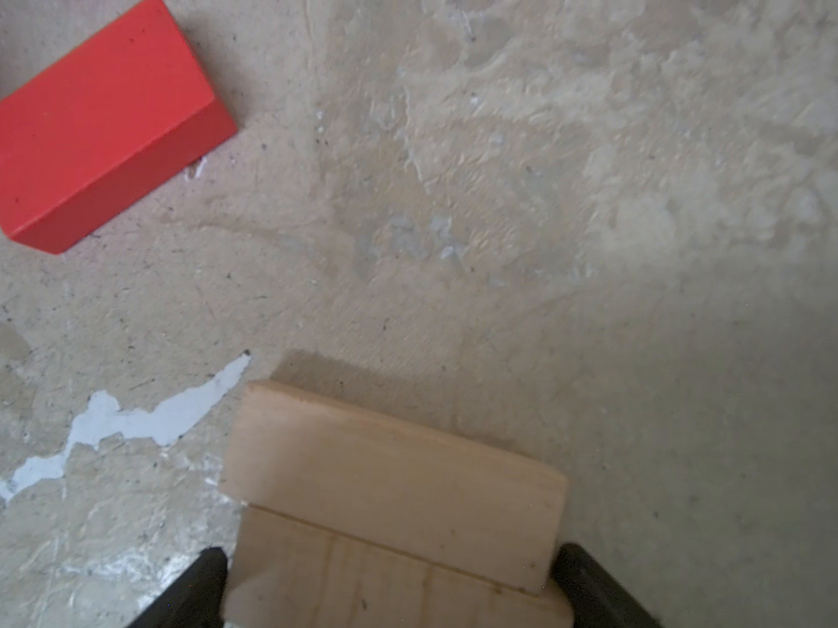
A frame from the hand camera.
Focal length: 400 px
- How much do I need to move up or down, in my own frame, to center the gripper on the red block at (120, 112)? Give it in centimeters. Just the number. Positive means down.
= -9.2
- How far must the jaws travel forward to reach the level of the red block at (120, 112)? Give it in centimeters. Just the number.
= 4.8
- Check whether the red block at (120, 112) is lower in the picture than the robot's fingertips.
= no
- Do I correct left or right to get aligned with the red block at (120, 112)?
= left
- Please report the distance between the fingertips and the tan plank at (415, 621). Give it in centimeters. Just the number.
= 1.4
